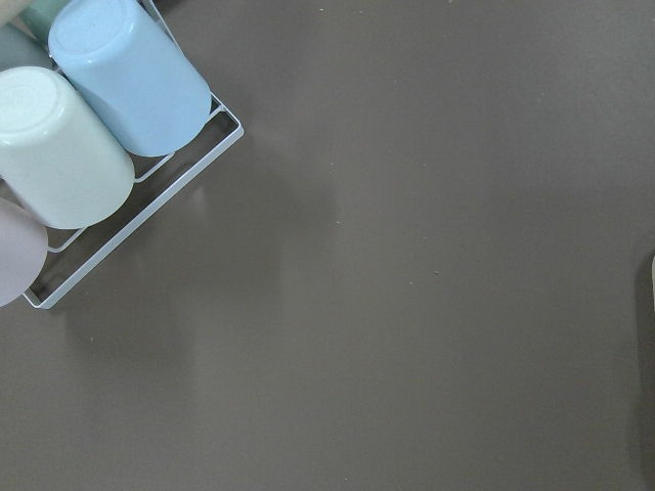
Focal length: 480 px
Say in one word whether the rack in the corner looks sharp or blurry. Sharp
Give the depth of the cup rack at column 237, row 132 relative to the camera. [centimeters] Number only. 41.1
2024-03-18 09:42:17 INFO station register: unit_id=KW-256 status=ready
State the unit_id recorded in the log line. KW-256
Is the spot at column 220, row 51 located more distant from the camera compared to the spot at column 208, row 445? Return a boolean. True
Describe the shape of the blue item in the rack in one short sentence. It is a rounded cylinder that tapers slightly toward its base.
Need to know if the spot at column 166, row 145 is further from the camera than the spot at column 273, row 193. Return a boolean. False
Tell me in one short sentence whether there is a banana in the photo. No, there is no banana in the photo.
